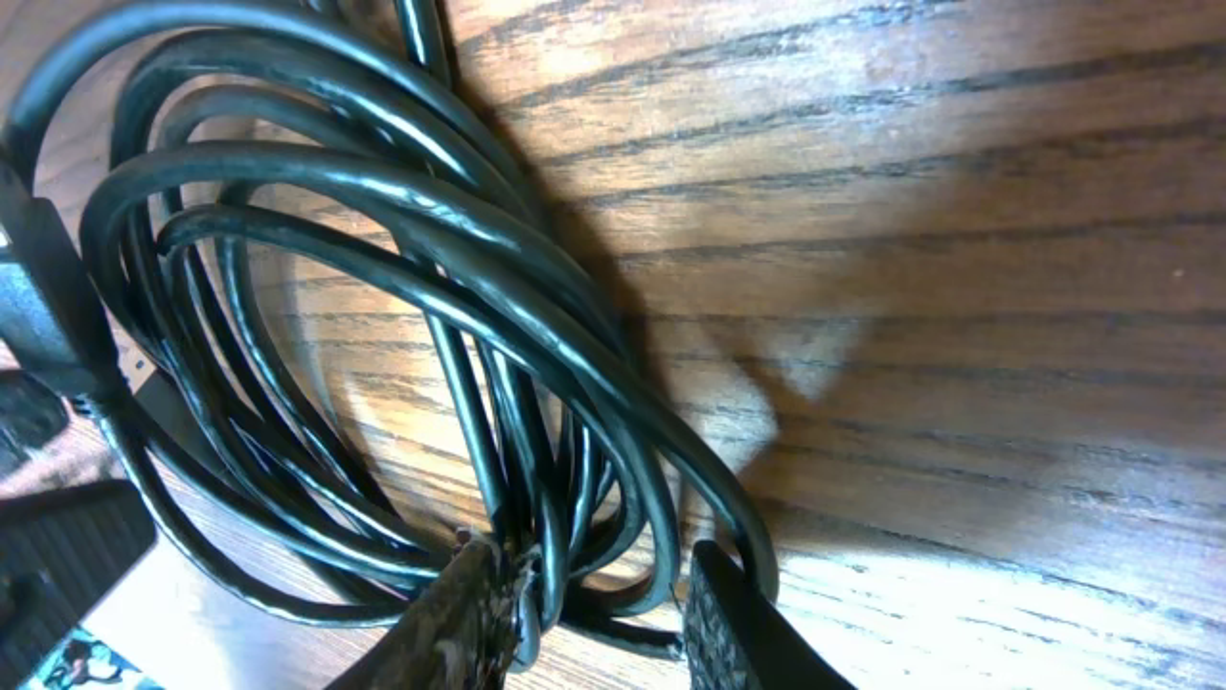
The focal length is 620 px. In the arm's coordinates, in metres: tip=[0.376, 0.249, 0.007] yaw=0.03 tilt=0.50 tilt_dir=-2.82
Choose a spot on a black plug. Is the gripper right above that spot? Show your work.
Black plug: at (58, 336)
Going straight down, the gripper lands at: (620, 547)
Offset right in the image ≈ -0.091 m
Offset up in the image ≈ 0.028 m
Image right, in the arm's axes = (cos(yaw), sin(yaw)) = (cos(0.03), sin(0.03)) = (1.000, 0.030)
Image up, in the arm's axes = (-sin(yaw), cos(yaw)) = (-0.030, 1.000)
Move = offset right * image right + offset up * image up = -0.091 * (1.000, 0.030) + 0.028 * (-0.030, 1.000) = (-0.092, 0.025) m
New position = tip + move = (0.376, 0.249) + (-0.092, 0.025) = (0.284, 0.274) m
Length of the move = sqrt((-0.092)^2 + 0.025^2) = 0.095 m
Lined up (within 0.02 m)? 0.095 >= 0.02, so no
